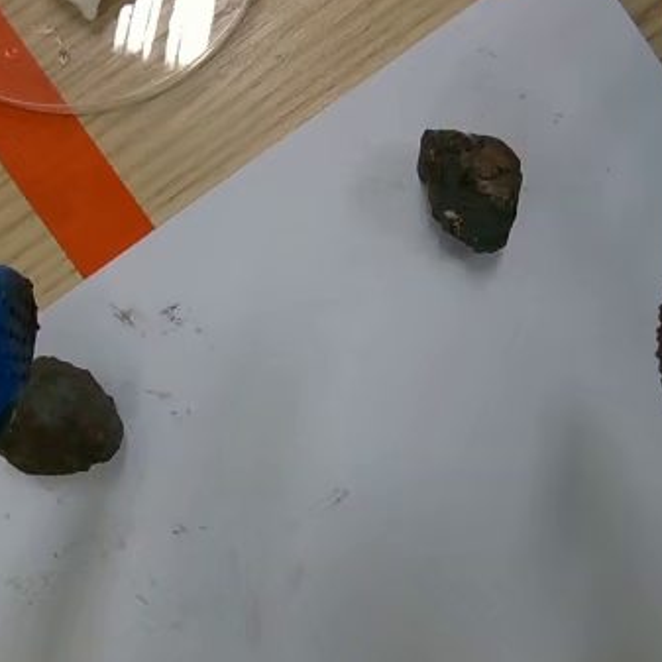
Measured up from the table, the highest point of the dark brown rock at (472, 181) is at 2.2 cm.
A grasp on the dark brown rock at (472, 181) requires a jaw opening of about 2.0 cm.
